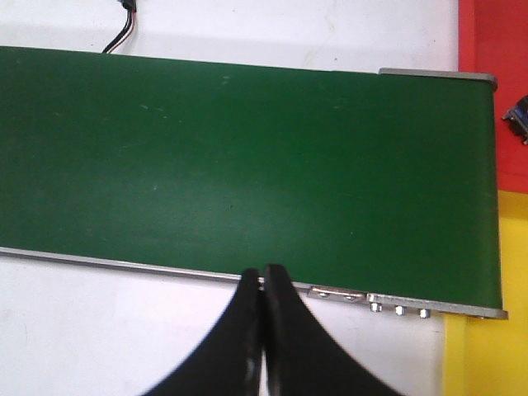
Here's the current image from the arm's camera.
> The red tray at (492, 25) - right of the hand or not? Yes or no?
yes
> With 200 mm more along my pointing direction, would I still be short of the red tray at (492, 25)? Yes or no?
yes
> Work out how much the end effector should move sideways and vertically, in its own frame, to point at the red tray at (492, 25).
right by 204 mm / up by 79 mm
